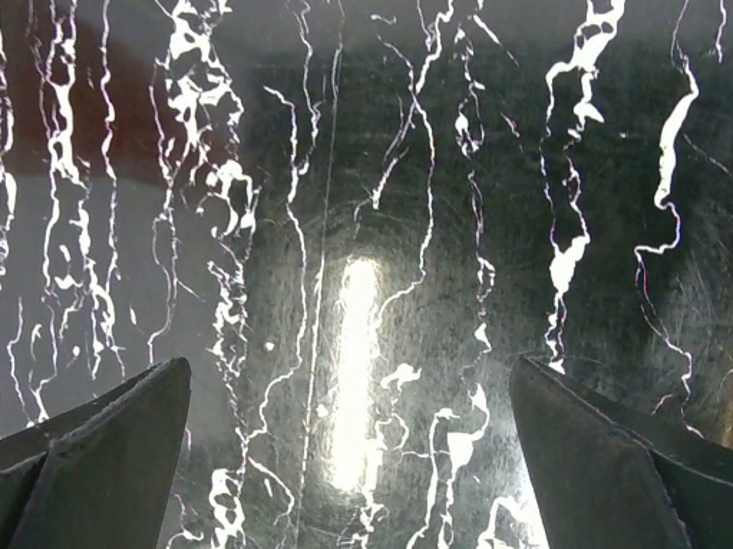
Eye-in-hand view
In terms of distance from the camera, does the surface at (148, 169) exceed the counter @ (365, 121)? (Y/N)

Y

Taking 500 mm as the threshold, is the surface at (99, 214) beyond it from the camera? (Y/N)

N

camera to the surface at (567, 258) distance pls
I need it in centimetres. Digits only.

26.8

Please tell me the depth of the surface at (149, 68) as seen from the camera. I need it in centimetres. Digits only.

34.0

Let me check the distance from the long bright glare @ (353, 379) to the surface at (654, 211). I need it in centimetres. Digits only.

17.1

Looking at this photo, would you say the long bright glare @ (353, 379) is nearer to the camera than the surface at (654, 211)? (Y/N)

N

